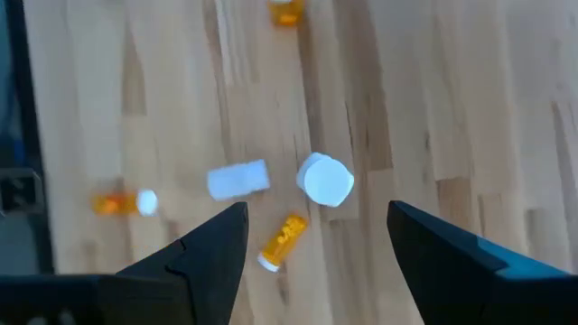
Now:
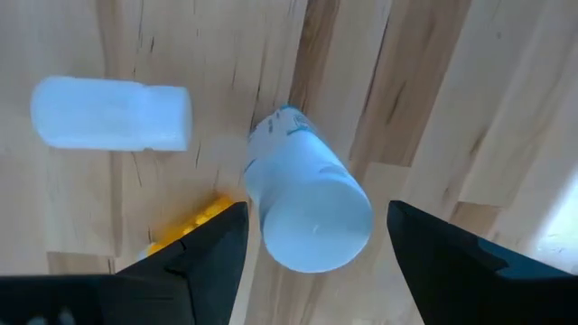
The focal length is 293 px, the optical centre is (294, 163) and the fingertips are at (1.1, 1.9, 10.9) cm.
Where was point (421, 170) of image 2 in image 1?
[400, 167]
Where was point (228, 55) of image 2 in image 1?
[278, 140]
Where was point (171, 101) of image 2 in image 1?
[257, 167]
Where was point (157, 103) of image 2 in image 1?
[252, 168]
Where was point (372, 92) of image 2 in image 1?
[353, 137]
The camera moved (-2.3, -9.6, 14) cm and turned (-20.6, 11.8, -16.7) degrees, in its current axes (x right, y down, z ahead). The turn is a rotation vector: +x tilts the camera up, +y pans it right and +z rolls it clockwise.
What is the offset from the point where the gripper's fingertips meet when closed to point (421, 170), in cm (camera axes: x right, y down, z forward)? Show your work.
Same point in image 1: (400, 167)
Lens distortion: small
Without the rotation = (400, 167) rotated by (20.6, -11.8, 16.7) degrees = (349, 84)
Disparity in y = 84 − 170 = -86 px
Pixels from centre = 84 − 163 = -79 px
Depth = (focal length × move down − pixels from centre × move ahead) ÷ disparity = (293 × (-9.6) − (-79) × 14) ÷ (-86) = (-2812.8 − (-1106)) ÷ (-86) = -1706.8 ÷ (-86) = 19.8 cm
Right of the camera = (x − centre x) × depth ÷ focal length = (421 − 294) × 19.8 ÷ 293 = 8.6 cm
Down from the camera = (y − centre y) × depth ÷ focal length = (170 − 163) × 19.8 ÷ 293 = 0.5 cm
From the fingertips = (right, down, depth) − fingertips = (8.6, 0.5, 19.8) − (1.1, 1.9, 10.9) = (7.5, -1.4, 8.9) cm
Between the fingers? no
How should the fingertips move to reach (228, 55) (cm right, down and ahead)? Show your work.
Same point in image 1: (278, 140)
Lens distortion: small
Without the rotation = (278, 140) rotated by (20.6, -11.8, 16.7) degrees = (236, 10)
Disparity in y = 10 − 55 = -45 px
Pixels from centre = 10 − 163 = -153 px
Depth = (focal length × move down − pixels from centre × move ahead) ÷ disparity = (293 × (-9.6) − (-153) × 14) ÷ (-45) = (-2812.8 − (-2142)) ÷ (-45) = -670.8 ÷ (-45) = 14.9 cm
Right of the camera = (x − centre x) × depth ÷ focal length = (228 − 294) × 14.9 ÷ 293 = -3.4 cm
Down from the camera = (y − centre y) × depth ÷ focal length = (55 − 163) × 14.9 ÷ 293 = -5.5 cm
From the fingertips = (right, down, depth) − fingertips = (-3.4, -5.5, 14.9) − (1.1, 1.9, 10.9) = (-4.5, -7.4, 4.0) cm
Between the fingers? no
